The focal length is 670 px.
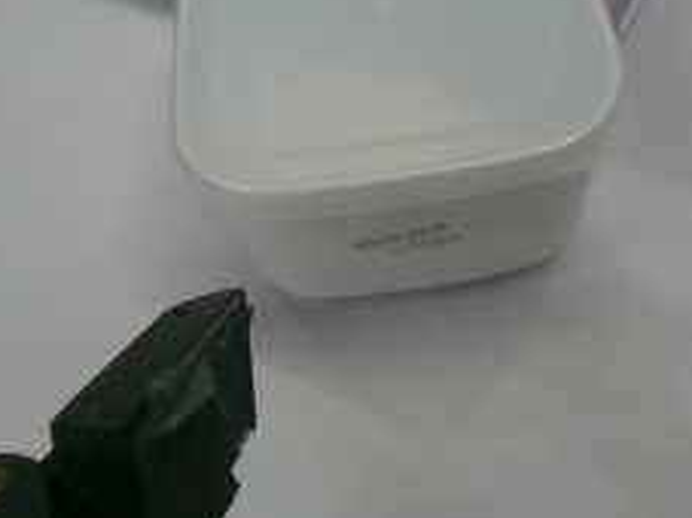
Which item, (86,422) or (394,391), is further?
(394,391)

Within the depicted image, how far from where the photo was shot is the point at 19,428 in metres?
0.207

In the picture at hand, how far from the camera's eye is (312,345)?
0.204 metres

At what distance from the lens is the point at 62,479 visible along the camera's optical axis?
0.070m

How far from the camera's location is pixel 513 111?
15.5 cm

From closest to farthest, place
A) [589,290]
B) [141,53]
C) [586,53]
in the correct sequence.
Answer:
1. [586,53]
2. [589,290]
3. [141,53]

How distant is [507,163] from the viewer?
0.488ft

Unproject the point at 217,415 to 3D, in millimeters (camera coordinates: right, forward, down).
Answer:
(-16, 85, 20)

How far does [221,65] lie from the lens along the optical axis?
17.7 centimetres

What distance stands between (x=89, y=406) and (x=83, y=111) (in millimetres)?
228

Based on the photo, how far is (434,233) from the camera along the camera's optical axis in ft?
0.559

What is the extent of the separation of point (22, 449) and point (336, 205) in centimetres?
12.4

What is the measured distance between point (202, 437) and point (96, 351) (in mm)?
148

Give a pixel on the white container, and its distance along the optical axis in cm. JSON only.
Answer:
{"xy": [397, 95], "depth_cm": 16.3}

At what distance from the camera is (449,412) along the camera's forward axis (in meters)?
0.185

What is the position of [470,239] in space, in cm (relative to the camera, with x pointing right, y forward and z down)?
(3.4, 17.5, -0.5)

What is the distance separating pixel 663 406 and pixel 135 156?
7.90 inches

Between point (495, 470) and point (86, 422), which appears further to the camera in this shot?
point (495, 470)
